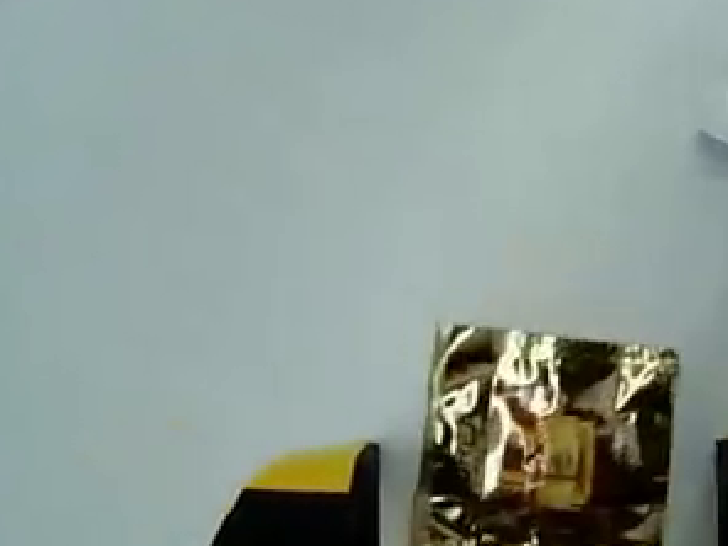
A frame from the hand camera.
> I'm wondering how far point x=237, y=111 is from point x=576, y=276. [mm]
The distance is about 126 millimetres.
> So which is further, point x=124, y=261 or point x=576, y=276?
Point x=124, y=261 is deeper.
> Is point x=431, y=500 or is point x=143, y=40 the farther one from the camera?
Point x=143, y=40 is farther.
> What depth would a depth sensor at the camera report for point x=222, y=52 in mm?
Estimated at 188 millimetres.
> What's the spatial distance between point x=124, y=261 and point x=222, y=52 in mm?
Estimated: 86 millimetres.
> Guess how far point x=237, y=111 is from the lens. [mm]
It's roughly 175 millimetres from the lens.
